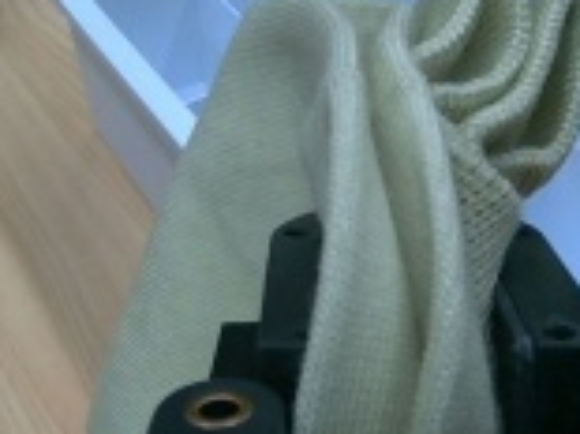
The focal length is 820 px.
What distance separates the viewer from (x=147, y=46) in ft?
1.132

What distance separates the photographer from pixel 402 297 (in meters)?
0.078

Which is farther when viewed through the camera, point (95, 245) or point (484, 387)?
point (95, 245)

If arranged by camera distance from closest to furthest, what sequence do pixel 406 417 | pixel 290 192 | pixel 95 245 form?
pixel 406 417 < pixel 290 192 < pixel 95 245

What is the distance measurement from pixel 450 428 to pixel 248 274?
6.4 centimetres

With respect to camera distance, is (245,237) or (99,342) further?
(99,342)

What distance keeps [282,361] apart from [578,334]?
2.8 centimetres

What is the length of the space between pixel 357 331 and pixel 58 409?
208mm

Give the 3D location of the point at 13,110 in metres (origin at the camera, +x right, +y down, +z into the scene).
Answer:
(-0.121, -0.047, 0.364)

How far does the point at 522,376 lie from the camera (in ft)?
0.244

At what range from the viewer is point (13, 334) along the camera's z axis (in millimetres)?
280

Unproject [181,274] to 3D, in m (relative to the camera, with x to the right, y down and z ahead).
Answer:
(-0.019, 0.010, 0.143)

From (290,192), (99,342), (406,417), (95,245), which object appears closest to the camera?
(406,417)

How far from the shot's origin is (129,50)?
25.7 cm

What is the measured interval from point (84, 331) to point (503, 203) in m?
0.219

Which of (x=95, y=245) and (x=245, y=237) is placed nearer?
(x=245, y=237)

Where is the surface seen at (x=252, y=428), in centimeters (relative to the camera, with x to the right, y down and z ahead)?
(-0.3, 1.7, 6.7)

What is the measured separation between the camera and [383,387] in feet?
0.245

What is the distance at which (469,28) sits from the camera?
3.76 inches

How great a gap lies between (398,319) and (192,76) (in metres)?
0.301

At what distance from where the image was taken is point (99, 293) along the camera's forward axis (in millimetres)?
294

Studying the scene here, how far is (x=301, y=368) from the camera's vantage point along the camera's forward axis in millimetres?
75
